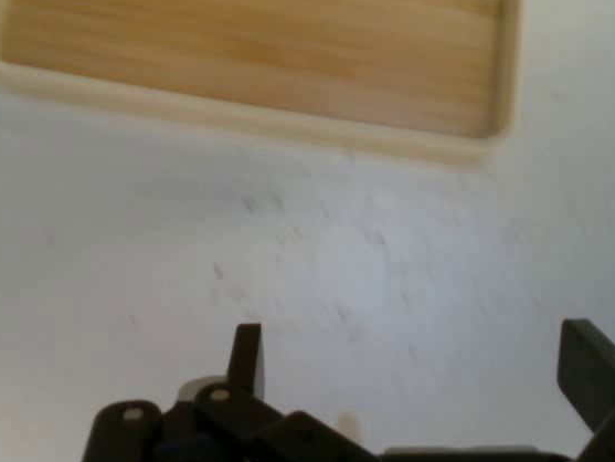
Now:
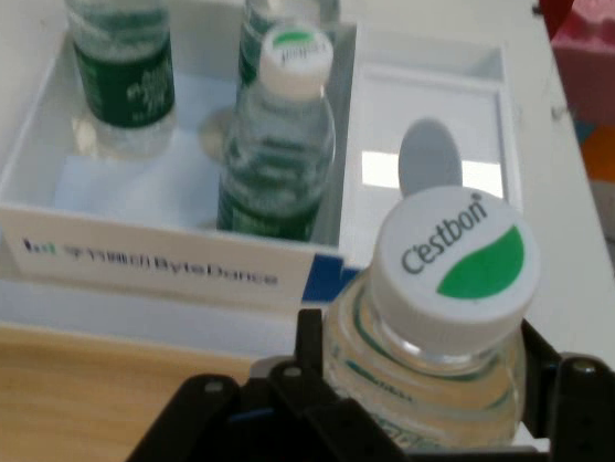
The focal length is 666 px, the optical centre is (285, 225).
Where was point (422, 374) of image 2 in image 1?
out of view
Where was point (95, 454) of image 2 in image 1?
out of view
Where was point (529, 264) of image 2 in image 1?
out of view
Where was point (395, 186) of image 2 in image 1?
out of view
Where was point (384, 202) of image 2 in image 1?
out of view
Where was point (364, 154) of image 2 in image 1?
out of view
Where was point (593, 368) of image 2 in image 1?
on the gripper
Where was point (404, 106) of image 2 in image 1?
out of view
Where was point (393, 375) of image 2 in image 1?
out of view
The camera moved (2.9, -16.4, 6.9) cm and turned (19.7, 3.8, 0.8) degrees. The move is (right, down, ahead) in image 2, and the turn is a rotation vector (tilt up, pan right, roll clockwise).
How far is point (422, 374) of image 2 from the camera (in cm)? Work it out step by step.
In image 1: out of view, so can't triangulate
Estimated depth ≈ 15.4 cm
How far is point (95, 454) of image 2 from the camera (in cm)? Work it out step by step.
In image 1: out of view, so can't triangulate
Estimated depth ≈ 37.0 cm
